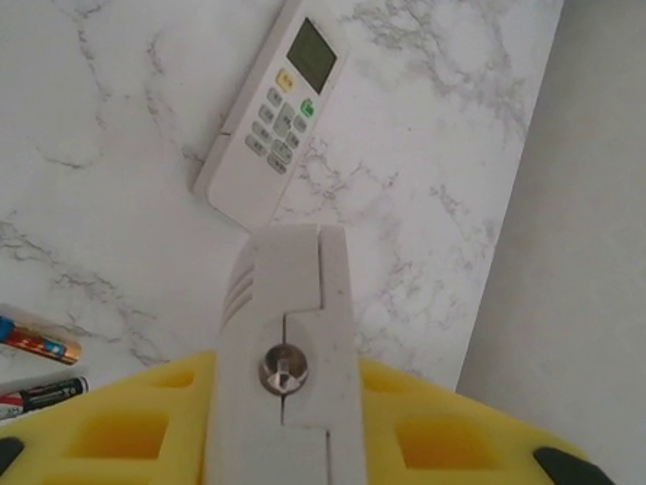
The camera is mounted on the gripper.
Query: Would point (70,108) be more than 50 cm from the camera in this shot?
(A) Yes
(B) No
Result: B
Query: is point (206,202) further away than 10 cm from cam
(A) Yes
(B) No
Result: A
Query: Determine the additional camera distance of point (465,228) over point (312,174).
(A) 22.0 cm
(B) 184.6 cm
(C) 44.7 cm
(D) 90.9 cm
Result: A
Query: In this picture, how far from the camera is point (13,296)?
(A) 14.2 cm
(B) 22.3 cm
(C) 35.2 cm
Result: B
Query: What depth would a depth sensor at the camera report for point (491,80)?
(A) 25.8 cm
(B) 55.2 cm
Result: B
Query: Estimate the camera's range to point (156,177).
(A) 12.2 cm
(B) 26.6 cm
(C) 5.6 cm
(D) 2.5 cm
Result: B
